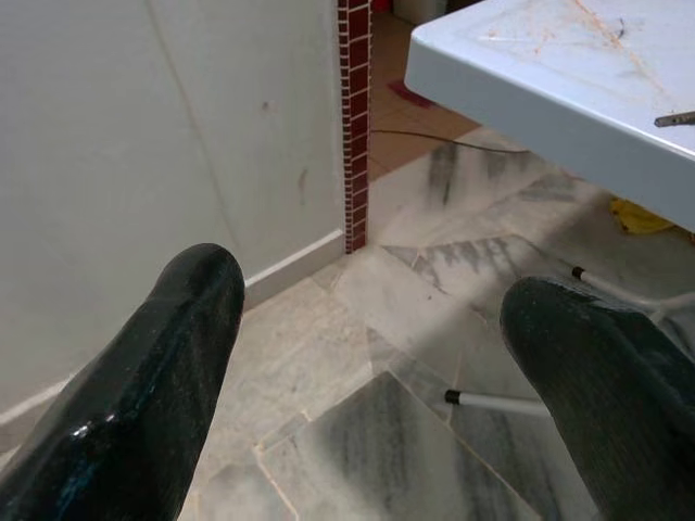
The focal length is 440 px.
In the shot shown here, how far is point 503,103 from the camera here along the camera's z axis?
0.313 metres

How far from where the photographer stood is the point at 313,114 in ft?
2.771

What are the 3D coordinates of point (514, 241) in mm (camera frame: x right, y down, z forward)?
(427, -42, 1163)

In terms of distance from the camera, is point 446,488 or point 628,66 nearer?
point 628,66

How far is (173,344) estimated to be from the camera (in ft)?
0.214

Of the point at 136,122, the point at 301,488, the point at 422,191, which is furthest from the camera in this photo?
the point at 422,191

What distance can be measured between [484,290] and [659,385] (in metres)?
1.034

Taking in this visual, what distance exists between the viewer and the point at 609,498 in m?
0.071

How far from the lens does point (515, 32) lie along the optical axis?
355 mm

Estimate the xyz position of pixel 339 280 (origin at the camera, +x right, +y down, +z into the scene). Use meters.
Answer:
(-0.033, 0.057, 1.085)

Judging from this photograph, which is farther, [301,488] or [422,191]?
[422,191]

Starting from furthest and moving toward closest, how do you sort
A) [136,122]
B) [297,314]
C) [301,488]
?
[297,314], [301,488], [136,122]

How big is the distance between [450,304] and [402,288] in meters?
0.119

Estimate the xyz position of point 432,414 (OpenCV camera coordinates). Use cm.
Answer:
(16.0, 31.4, 87.7)

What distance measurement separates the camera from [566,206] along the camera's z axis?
1.255 metres

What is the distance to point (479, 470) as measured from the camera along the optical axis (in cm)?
81.8

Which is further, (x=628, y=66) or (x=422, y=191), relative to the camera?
(x=422, y=191)

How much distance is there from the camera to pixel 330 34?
767mm

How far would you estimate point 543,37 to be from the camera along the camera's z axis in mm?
349

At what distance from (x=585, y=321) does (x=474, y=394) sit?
0.856m

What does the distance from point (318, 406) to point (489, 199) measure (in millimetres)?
764

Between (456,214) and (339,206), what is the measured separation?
37.7 cm

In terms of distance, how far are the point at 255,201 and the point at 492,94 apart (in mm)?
634
